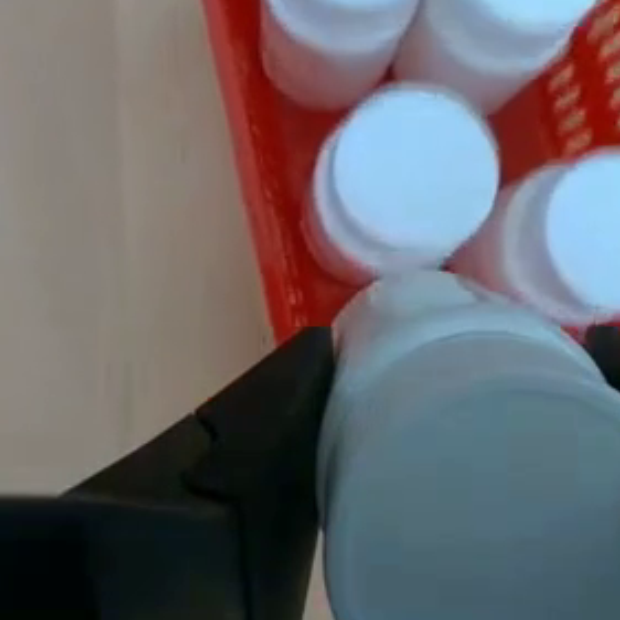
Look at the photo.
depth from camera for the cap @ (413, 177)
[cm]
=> 15.7 cm
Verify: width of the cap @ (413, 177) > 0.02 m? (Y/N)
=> Y
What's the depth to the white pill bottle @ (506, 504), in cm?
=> 7.2 cm
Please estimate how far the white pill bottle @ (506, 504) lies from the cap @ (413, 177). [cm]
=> 9.5 cm
